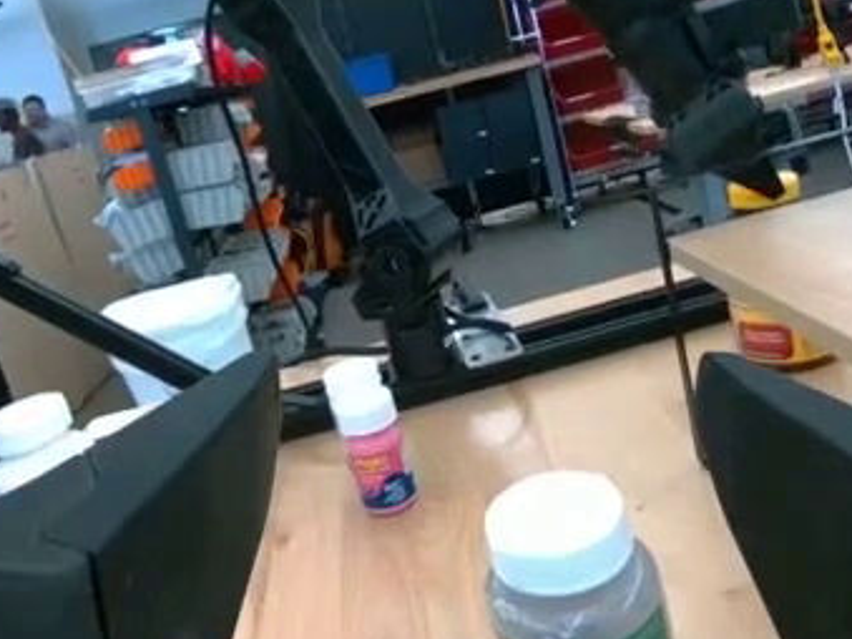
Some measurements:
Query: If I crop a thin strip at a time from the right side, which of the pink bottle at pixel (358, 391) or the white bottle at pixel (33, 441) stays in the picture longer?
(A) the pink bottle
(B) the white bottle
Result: (B)
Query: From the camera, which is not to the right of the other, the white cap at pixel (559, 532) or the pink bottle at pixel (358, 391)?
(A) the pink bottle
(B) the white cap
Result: (A)
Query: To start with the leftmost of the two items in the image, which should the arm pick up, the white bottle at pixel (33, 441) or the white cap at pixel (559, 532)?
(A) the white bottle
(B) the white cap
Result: (A)
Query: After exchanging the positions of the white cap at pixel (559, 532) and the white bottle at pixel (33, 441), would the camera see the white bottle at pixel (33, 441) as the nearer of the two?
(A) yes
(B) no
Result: (A)
